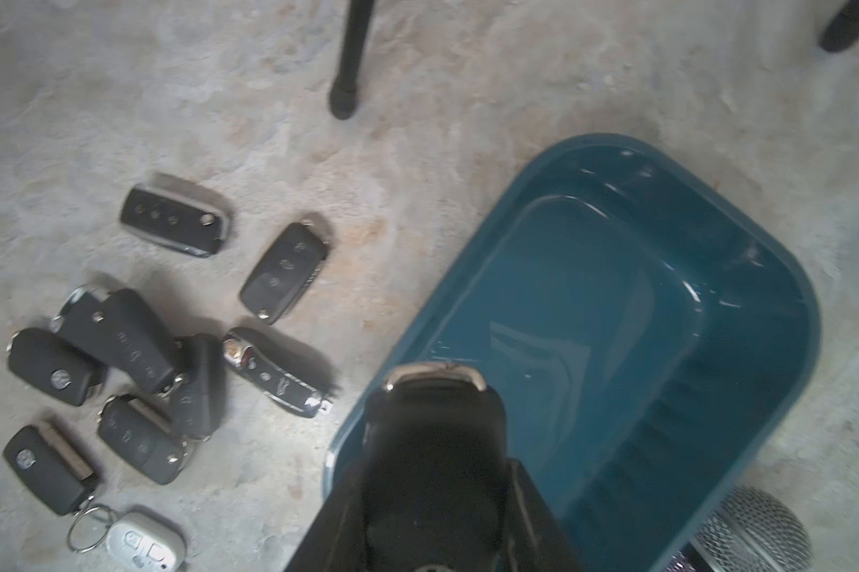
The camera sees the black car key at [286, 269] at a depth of 245 millimetres.
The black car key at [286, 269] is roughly 35 millimetres across.
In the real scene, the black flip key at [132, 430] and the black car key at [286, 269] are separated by 156 millimetres, point to point.
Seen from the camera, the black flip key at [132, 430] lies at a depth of 256 millimetres.
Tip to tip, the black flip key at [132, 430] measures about 72 millimetres.
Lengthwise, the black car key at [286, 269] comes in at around 66 millimetres.
